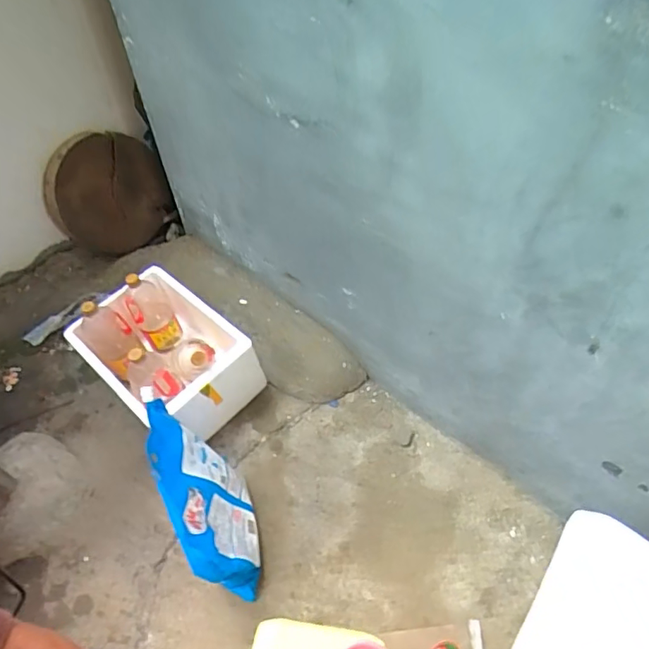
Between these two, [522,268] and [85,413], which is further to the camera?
[85,413]

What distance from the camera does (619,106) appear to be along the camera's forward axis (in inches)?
23.58

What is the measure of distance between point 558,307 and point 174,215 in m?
1.365

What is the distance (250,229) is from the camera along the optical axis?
151.6 cm

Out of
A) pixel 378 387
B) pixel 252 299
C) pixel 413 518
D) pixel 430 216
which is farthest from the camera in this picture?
pixel 252 299

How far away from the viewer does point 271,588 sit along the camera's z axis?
3.778ft

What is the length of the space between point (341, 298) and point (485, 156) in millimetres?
597

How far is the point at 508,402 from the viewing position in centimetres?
106.7

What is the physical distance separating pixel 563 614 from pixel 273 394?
83.5 centimetres

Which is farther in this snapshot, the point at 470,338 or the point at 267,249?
the point at 267,249

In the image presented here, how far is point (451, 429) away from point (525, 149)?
767 mm

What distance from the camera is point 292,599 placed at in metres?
1.140

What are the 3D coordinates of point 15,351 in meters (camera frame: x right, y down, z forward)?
(-0.966, 0.085, 1.620)

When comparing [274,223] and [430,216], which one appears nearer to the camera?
[430,216]

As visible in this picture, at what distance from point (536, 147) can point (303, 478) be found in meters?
0.923

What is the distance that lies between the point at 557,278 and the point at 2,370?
1.552 metres

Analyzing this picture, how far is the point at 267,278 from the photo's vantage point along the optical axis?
4.980 ft

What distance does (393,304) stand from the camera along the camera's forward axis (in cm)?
116.9

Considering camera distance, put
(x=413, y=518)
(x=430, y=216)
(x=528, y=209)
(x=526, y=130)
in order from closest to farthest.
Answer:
1. (x=526, y=130)
2. (x=528, y=209)
3. (x=430, y=216)
4. (x=413, y=518)

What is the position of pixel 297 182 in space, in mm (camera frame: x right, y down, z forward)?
(-65, -339, 1234)

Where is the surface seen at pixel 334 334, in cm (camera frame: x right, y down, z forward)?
(2.6, 2.8, 142.9)

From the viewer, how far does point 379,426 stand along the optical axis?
1.358m

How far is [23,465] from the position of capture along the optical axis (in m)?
1.341
